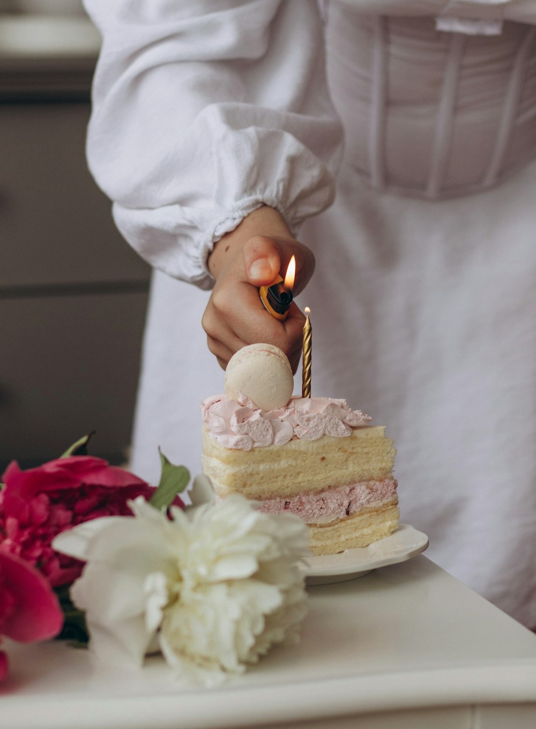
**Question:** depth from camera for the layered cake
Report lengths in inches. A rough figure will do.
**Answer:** 31 in

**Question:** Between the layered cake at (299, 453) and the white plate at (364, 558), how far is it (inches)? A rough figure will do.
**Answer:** 3 in

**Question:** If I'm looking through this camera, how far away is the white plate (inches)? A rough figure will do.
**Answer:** 30 in

